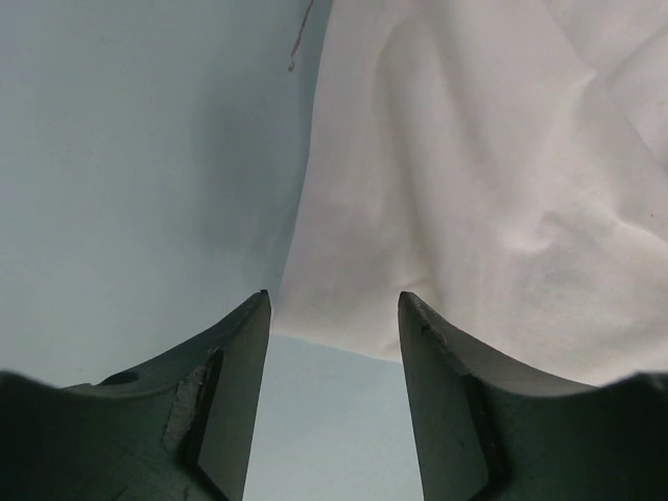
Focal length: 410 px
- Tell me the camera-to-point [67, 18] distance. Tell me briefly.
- It's roughly 143 mm from the lens.
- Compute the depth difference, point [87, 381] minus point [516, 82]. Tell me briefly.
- Roughly 46 mm.
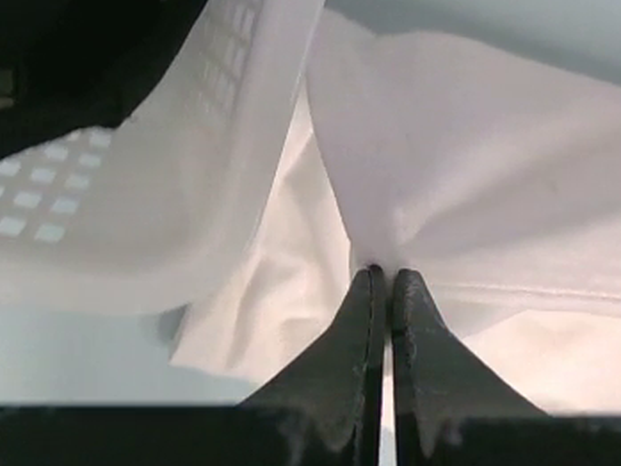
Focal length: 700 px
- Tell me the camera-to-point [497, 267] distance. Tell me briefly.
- It's roughly 263 mm from the lens.
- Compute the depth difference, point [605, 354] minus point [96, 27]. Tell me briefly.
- Roughly 90 mm.
